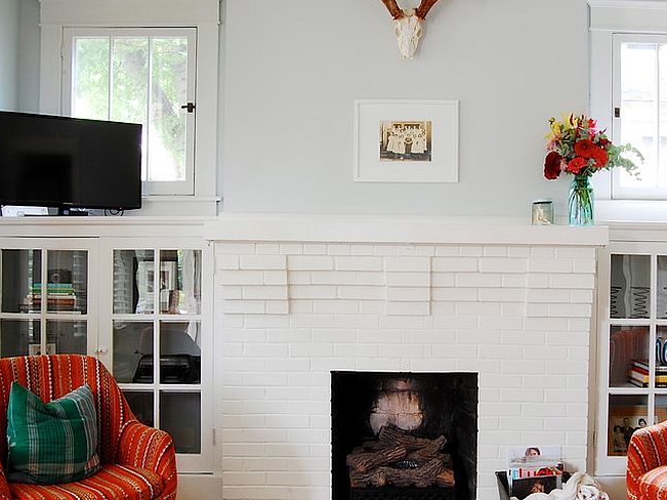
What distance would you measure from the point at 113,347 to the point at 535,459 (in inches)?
81.5

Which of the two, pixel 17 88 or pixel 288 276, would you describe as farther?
pixel 17 88

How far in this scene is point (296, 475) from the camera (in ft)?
11.2

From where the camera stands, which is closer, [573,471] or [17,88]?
[573,471]

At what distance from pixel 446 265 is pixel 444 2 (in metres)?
1.25

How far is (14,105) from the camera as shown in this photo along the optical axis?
13.0 feet

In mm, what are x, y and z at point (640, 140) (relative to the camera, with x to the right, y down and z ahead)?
(1640, -585, 3764)

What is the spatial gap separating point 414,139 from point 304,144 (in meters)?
0.52

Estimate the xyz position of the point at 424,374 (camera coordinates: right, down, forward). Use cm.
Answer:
(44, 61, 349)

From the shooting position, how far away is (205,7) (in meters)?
3.89

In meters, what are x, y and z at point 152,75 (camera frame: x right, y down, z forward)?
(-0.94, -0.91, 3.94)

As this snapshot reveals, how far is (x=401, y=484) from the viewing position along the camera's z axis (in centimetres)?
336

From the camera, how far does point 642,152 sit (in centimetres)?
376

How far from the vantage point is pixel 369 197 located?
3.45 meters

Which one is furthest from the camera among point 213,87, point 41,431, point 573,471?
point 213,87

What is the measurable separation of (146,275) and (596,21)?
265 cm

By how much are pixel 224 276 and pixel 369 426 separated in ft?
3.54

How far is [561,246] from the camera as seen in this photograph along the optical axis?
10.6ft

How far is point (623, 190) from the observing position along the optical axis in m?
3.77

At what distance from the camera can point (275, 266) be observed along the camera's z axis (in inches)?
131

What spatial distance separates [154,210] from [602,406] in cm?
248

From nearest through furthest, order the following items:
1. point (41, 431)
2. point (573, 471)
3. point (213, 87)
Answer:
point (41, 431) < point (573, 471) < point (213, 87)

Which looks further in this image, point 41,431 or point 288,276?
point 288,276
